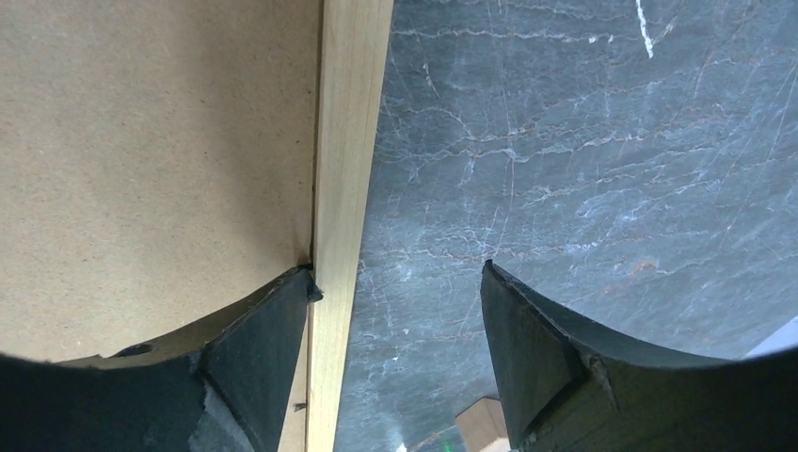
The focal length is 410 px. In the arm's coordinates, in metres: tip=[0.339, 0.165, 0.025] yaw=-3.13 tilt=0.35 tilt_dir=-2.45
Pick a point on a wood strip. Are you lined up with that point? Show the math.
Wood strip: pixel (356, 27)
Going straight down, the gripper lands at: (380, 240)
Gap right in the picture ≈ -0.007 m
Gap up in the picture ≈ 0.082 m
Picture right, in the arm's axes = (cos(yaw), sin(yaw)) = (cos(-3.13), sin(-3.13)) = (-1.000, -0.012)
Picture up, in the arm's axes = (-sin(yaw), cos(yaw)) = (0.012, -1.000)
Move = gap right * picture right + gap up * picture up = -0.007 * (-1.000, -0.012) + 0.082 * (0.012, -1.000) = (0.008, -0.082) m
New position = tip + move = (0.339, 0.165) + (0.008, -0.082) = (0.347, 0.083) m
Length of the move = sqrt(0.008^2 + (-0.082)^2) = 0.082 m
Lined up (within 0.02 m)? 0.082 >= 0.02, so no
